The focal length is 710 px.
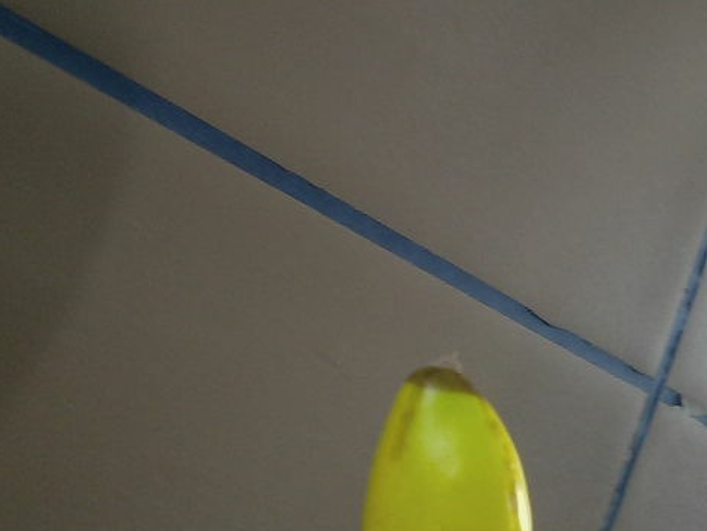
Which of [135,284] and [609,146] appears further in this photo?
[609,146]

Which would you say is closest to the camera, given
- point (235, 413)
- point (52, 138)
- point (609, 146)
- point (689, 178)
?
point (52, 138)

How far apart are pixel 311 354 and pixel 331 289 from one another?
0.03 meters

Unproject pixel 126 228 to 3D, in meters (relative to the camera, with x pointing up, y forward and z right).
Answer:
(0.015, 0.283, -0.089)

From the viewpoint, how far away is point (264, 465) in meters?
0.31

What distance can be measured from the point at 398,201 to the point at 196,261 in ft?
0.32

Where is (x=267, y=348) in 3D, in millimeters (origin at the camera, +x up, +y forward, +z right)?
(-36, 311, -37)

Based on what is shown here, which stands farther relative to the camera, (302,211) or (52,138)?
(302,211)

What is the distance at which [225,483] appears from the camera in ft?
1.01

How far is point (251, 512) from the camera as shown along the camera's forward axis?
0.31 meters

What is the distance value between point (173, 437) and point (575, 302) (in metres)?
0.22

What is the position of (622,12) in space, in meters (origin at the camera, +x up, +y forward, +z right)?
(0.140, 0.385, 0.149)

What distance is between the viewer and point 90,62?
0.896 ft

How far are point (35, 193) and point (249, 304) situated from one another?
3.65 inches

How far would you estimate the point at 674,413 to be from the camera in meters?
0.43

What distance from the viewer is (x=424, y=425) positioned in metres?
0.15

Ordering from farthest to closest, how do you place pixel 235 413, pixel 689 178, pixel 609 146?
pixel 689 178 → pixel 609 146 → pixel 235 413

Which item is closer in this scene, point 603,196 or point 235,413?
point 235,413

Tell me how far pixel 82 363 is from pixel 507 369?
0.679ft

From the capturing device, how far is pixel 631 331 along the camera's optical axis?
15.95 inches

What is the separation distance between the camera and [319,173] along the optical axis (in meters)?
0.32

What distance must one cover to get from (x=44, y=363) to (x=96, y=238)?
51 millimetres

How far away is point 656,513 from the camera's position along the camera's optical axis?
16.71 inches
